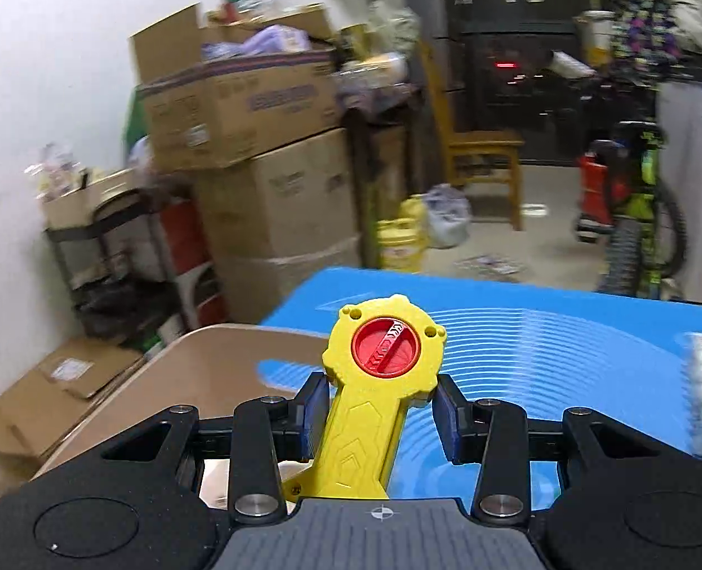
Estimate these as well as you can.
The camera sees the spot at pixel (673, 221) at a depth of 104.7 centimeters.
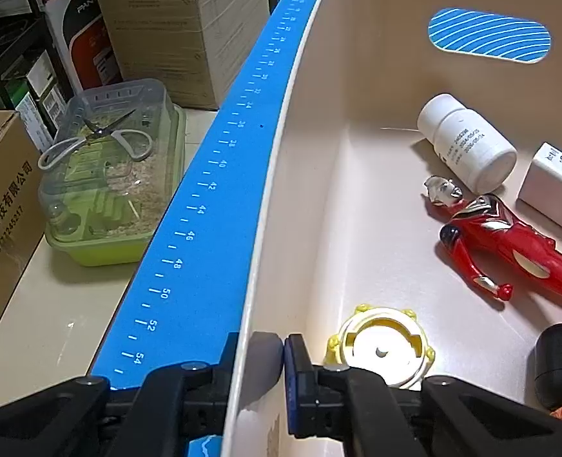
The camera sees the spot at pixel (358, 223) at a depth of 26.7 centimeters.
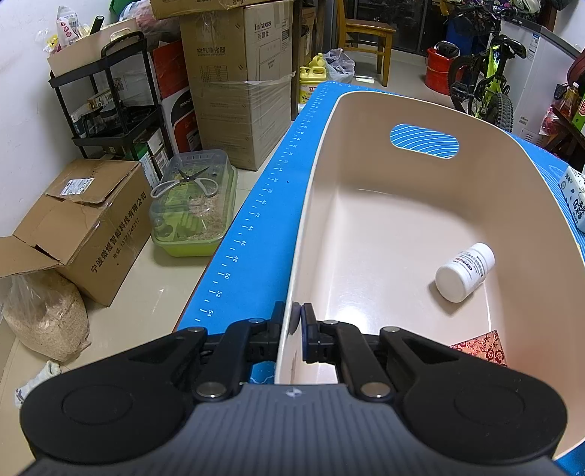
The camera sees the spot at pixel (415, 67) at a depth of 206.7 centimeters.
